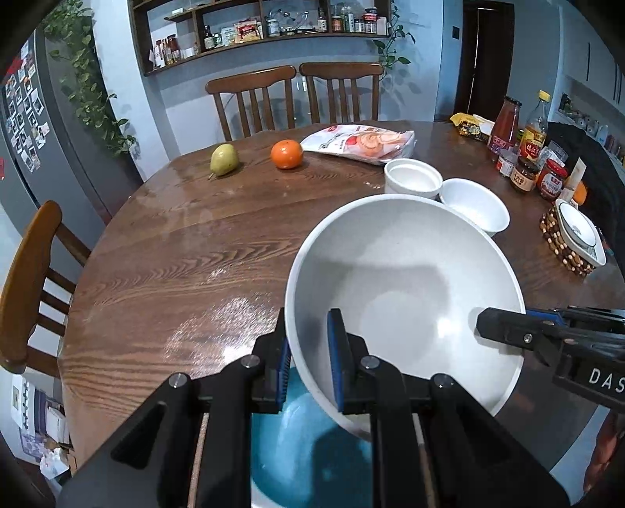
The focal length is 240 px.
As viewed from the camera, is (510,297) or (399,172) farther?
(399,172)

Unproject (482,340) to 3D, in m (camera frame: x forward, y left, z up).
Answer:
(0.122, -0.111, -0.055)

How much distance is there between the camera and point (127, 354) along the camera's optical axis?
0.21 m

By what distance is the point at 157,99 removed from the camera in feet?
2.97

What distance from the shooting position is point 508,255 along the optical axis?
10.79 inches

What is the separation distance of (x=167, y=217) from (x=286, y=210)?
0.23m

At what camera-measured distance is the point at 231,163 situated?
0.42 meters

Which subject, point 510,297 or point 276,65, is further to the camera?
point 276,65

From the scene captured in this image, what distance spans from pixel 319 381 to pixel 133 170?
1569 millimetres

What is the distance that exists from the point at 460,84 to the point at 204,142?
3348mm

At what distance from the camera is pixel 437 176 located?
0.966ft

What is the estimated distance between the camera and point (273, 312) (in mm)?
250

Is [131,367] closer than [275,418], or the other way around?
[275,418]

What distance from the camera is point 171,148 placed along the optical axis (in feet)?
3.75

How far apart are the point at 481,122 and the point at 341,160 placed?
496mm

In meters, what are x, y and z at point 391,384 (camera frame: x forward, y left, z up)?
(0.066, -0.025, -0.041)

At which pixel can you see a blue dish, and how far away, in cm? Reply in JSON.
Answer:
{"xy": [309, 449], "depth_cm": 14.5}

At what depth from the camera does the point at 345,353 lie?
85mm
